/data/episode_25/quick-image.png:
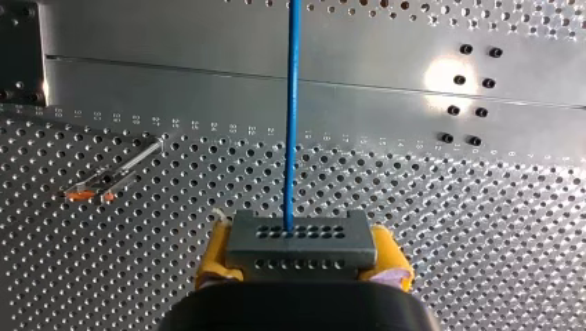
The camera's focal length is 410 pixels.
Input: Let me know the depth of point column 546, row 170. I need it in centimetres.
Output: 45.5
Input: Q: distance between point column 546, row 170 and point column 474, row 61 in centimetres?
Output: 14.8
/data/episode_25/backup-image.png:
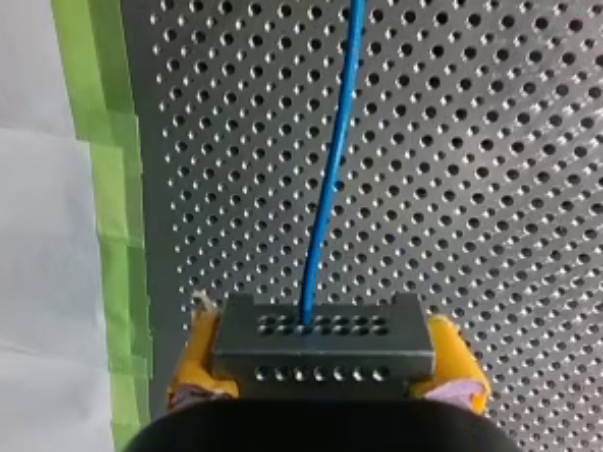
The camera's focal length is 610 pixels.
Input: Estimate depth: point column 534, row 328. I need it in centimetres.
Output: 47.6
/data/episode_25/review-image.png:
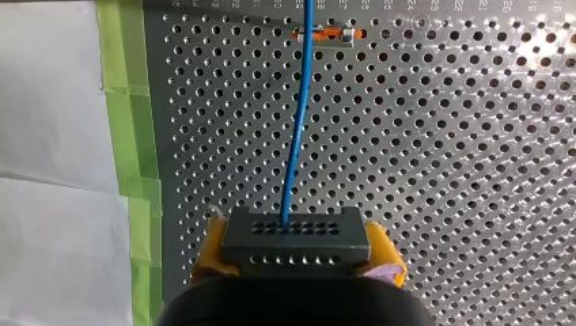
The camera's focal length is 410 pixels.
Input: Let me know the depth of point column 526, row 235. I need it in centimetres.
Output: 41.4
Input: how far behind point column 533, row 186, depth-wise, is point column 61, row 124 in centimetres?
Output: 6.2
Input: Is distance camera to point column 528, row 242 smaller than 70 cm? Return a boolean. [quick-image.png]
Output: True
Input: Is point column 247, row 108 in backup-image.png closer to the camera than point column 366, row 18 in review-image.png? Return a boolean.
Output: False
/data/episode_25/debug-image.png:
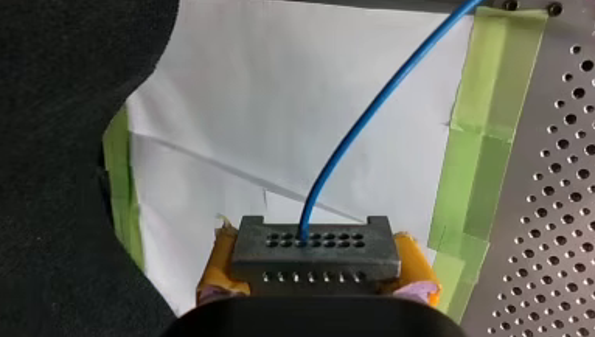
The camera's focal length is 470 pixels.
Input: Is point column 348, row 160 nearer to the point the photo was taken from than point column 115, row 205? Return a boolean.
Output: True
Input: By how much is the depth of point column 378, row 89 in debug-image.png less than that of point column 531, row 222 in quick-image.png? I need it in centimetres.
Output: 6.2
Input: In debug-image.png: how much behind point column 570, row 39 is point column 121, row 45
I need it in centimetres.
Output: 10.2
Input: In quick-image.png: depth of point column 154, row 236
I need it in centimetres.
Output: 47.4
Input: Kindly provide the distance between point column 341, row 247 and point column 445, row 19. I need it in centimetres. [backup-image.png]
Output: 18.0
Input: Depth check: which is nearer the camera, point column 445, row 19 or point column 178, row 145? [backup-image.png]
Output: point column 445, row 19
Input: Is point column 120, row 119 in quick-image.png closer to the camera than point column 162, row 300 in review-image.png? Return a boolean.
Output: True
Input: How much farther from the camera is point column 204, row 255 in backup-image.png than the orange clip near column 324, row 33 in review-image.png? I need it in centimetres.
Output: 12.6
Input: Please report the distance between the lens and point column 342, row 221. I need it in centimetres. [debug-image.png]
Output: 47.6
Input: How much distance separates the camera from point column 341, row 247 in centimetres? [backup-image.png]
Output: 47.6
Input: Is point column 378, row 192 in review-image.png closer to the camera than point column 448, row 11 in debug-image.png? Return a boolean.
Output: False
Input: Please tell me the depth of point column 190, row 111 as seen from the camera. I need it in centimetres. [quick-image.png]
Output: 43.2
